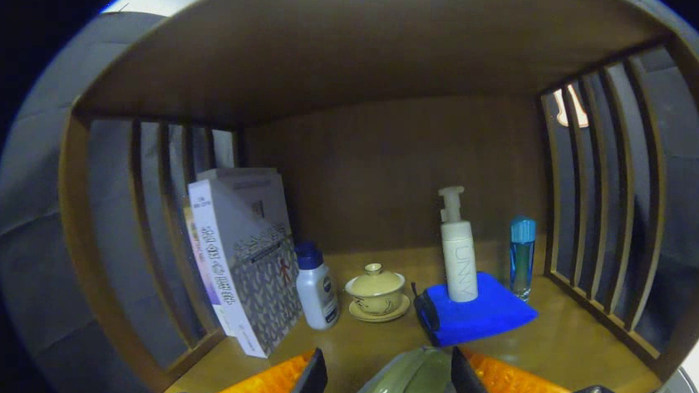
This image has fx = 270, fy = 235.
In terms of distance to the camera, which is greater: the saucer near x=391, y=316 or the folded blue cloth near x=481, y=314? the saucer
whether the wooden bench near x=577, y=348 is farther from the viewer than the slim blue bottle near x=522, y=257 nope
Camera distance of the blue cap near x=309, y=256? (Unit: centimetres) 33.0 centimetres
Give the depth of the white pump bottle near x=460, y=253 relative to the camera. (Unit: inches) 13.0 inches
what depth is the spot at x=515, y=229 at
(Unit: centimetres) 30.1 centimetres
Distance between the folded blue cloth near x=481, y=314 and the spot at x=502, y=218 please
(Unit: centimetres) 19.5 centimetres
